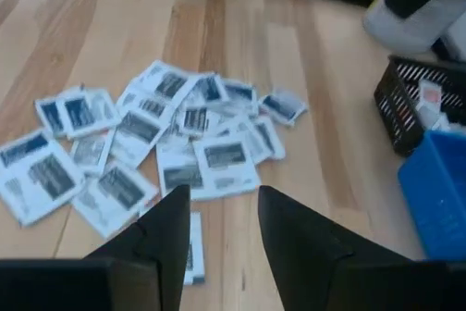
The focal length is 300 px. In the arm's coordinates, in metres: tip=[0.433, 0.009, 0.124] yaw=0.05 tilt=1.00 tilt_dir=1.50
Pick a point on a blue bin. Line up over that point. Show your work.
Blue bin: at (446, 173)
Where the gripper would land: (177, 278)
Offset right in the picture ≈ 0.212 m
Offset up in the picture ≈ 0.076 m
Picture right, in the arm's axes = (cos(yaw), sin(yaw)) = (cos(0.05), sin(0.05)) = (0.999, 0.050)
Picture up, in the arm's axes = (-sin(yaw), cos(yaw)) = (-0.050, 0.999)
Move = offset right × picture right + offset up × picture up = 0.212 × (0.999, 0.050) + 0.076 × (-0.050, 0.999) = (0.208, 0.087) m
Goal = tip + move = (0.433, 0.009) + (0.208, 0.087) = (0.641, 0.096) m
Distance to move = √(0.208² + 0.087²) = 0.225 m
Already lined up (within 0.02 m)? 0.225 ≥ 0.02, so no
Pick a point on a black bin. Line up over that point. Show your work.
Black bin: at (464, 80)
Where the gripper would land: (177, 278)
Offset right in the picture ≈ 0.331 m
Offset up in the picture ≈ 0.223 m
Picture right, in the arm's axes = (cos(yaw), sin(yaw)) = (cos(0.05), sin(0.05)) = (0.999, 0.050)
Picture up, in the arm's axes = (-sin(yaw), cos(yaw)) = (-0.050, 0.999)
Move = offset right × picture right + offset up × picture up = 0.331 × (0.999, 0.050) + 0.223 × (-0.050, 0.999) = (0.320, 0.239) m
Goal = tip + move = (0.433, 0.009) + (0.320, 0.239) = (0.753, 0.248) m
Distance to move = √(0.320² + 0.239²) = 0.399 m
Already lined up (within 0.02 m)? 0.399 ≥ 0.02, so no
